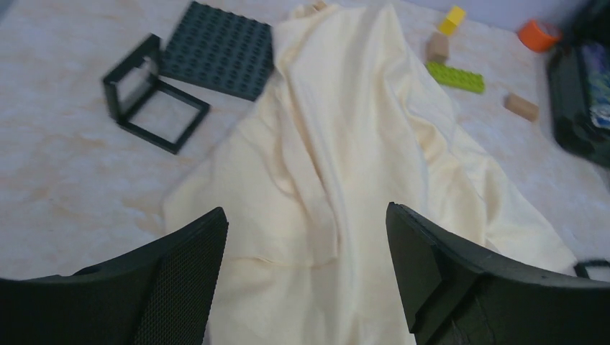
Can you tell if the surface at (264, 132) is more than 50 cm away from the camera?
no

I'd like to know how much farther the surface at (532, 93) is than the surface at (321, 37) from where the camera is. [centimetres] Digits only.
13.4

Give me the range from the camera to the surface at (129, 264). [centimetres] Digits only.
7.8

Tell me how far into the scene the surface at (562, 24) sits, measured from the camera. [centimetres] Digits only.
56.9

What's the distance from my viewpoint to the surface at (505, 99) in centimetres? Digits only.
49.4

what depth is the surface at (12, 142) at
[centimetres] Digits only.
29.1

